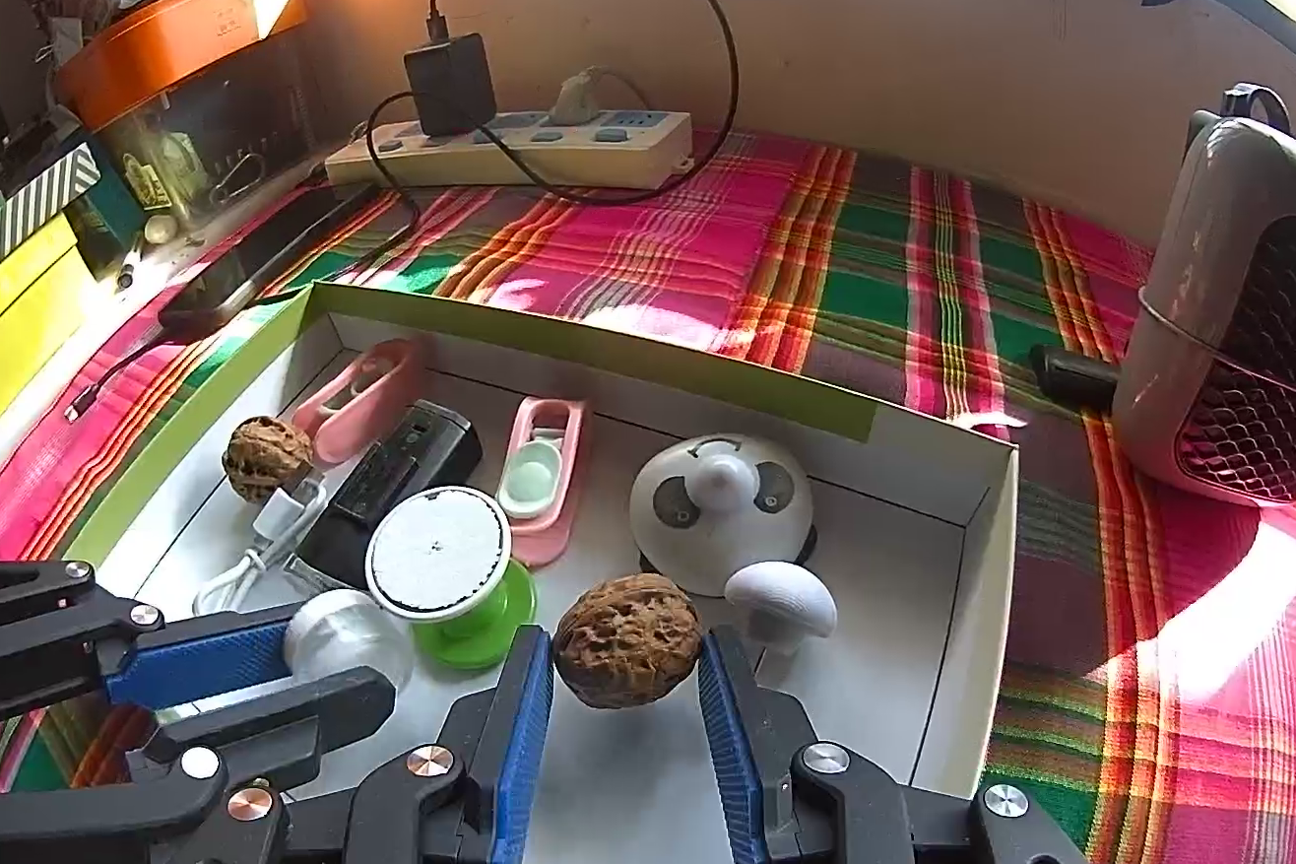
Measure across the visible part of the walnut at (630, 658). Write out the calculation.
Actual size ≈ 2.5 cm
Edges: (613, 580), (641, 703)
Size in pixels = sqrt((641 - 613)^2 + (703 - 580)^2) = 126 px
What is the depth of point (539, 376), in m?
0.185
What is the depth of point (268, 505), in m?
0.158
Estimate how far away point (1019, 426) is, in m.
0.176
